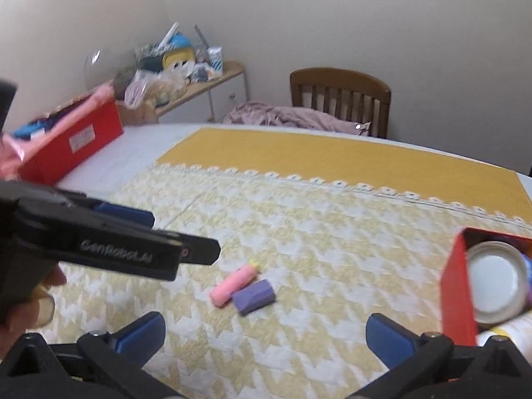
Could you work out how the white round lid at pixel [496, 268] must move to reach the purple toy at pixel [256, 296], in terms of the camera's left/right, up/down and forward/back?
212 mm to the left / 27 mm down / 63 mm forward
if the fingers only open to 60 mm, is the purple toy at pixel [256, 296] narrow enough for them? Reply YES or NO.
YES
